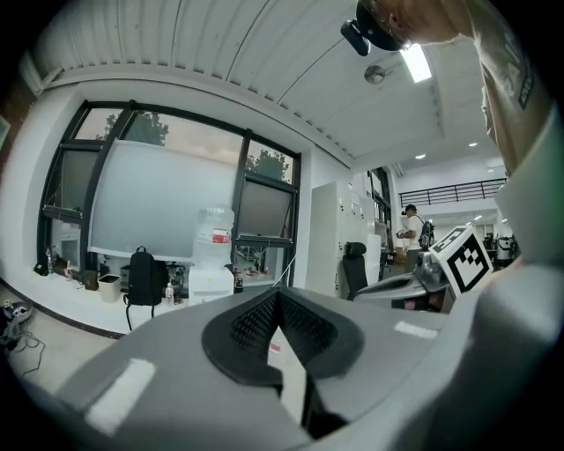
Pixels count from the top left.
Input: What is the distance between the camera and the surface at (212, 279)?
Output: 77.6cm
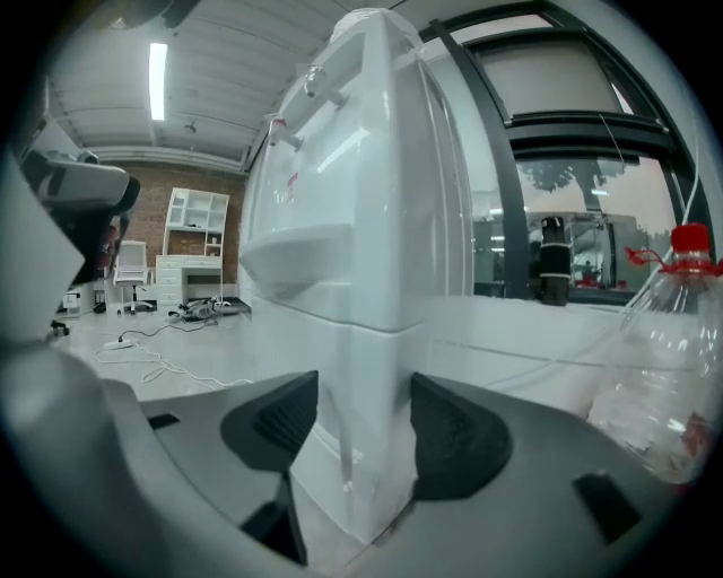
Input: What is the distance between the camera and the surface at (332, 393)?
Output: 11.2cm
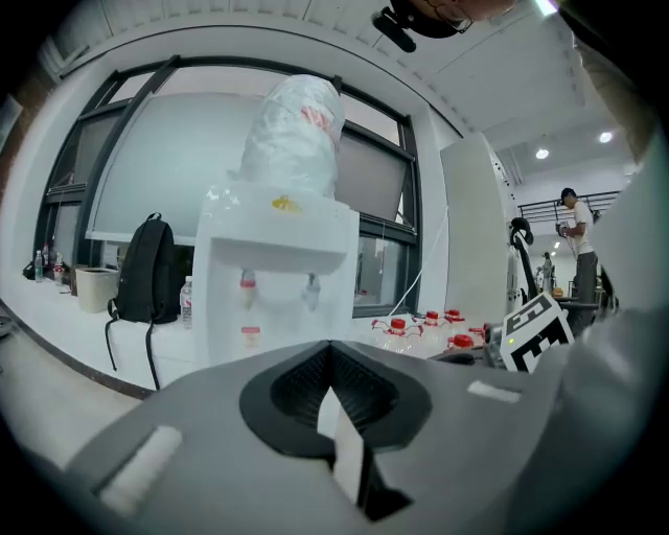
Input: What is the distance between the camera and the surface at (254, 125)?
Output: 30.7cm
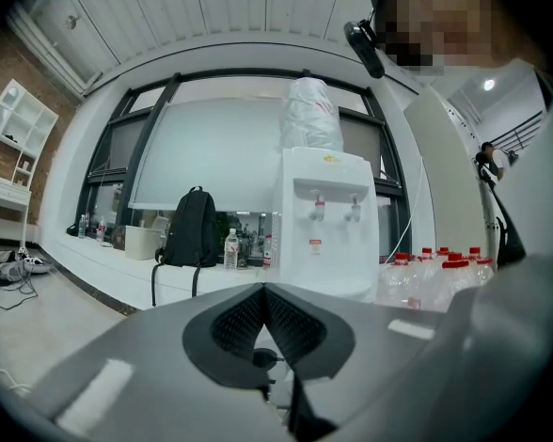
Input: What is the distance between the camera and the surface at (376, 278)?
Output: 36.5cm
